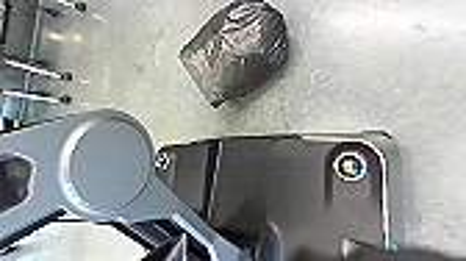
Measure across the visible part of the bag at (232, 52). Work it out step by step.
Physical size ≈ 31.6 cm
Opposite edges: (196, 78), (282, 18)
Size in the image = √((282 - 196)² + (78 - 18)²) = 105 px
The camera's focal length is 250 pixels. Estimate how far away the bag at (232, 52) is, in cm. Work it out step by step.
Distance = focal length · physical size / size in the image = 250 · 31.6 / 105 = 75.2 cm
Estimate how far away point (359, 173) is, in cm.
44.8
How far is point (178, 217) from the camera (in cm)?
38.3
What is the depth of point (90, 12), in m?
1.75
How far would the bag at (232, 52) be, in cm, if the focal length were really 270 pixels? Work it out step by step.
Distance = focal length · physical size / size in the image = 270 · 31.6 / 105 = 81.3 cm
